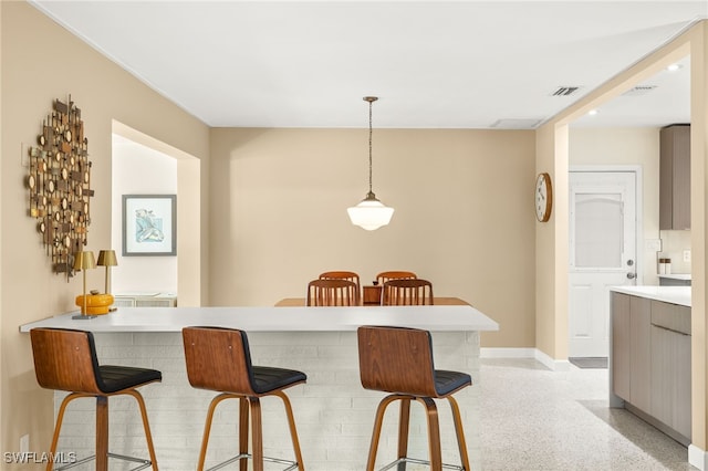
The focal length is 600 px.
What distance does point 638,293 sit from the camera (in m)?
4.21

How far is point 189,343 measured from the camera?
8.67 ft

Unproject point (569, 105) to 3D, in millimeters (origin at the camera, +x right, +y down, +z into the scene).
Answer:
(1960, -1184, 5430)

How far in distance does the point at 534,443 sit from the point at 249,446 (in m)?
1.86

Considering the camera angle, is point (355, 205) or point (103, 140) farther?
point (355, 205)

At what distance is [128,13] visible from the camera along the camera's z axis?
3244 millimetres

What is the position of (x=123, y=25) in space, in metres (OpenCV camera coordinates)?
(-1.32, -1.20, 3.42)

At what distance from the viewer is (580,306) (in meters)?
6.64

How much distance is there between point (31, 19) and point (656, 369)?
4.28 metres

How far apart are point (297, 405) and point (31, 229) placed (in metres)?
1.63

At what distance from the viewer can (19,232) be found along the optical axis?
2.90 m

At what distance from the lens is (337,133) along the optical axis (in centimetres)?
646

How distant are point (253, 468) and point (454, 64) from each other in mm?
2933

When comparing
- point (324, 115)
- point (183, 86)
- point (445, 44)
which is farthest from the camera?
point (324, 115)

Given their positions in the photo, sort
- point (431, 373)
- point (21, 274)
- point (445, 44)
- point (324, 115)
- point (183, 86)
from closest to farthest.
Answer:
point (431, 373) < point (21, 274) < point (445, 44) < point (183, 86) < point (324, 115)

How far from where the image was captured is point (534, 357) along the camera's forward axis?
6465mm

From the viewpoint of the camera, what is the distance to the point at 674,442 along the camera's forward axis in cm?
386

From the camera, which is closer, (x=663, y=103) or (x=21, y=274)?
(x=21, y=274)

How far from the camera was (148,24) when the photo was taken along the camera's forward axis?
134 inches

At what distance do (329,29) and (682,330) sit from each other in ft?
9.14

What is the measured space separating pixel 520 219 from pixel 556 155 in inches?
34.6

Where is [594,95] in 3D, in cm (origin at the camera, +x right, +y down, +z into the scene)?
(198, -115, 490)
